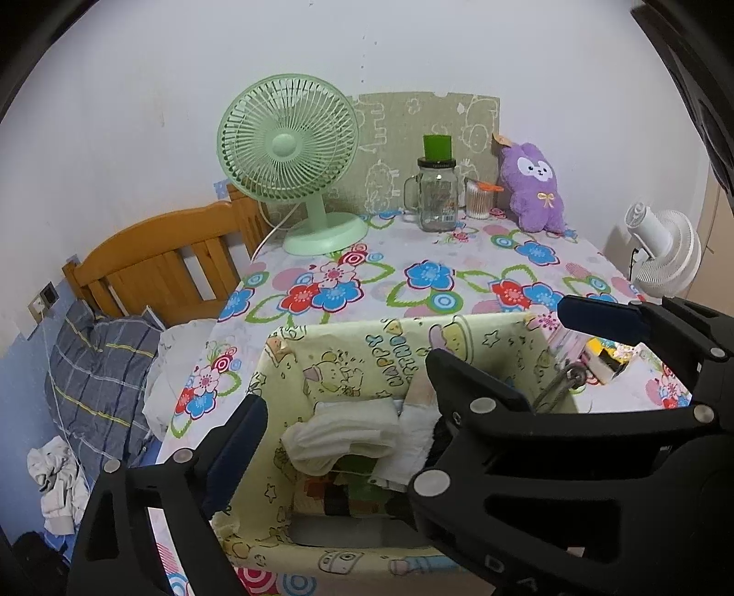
the spot at (453,374) depth from viewpoint: 93 mm.
the spot at (227,347) distance to camera: 341 mm.
further back: the spot at (201,291) or the spot at (476,445): The spot at (201,291).
the spot at (152,281) observed depth: 687 mm.
shallower of the spot at (414,366) and the spot at (196,224): The spot at (414,366).
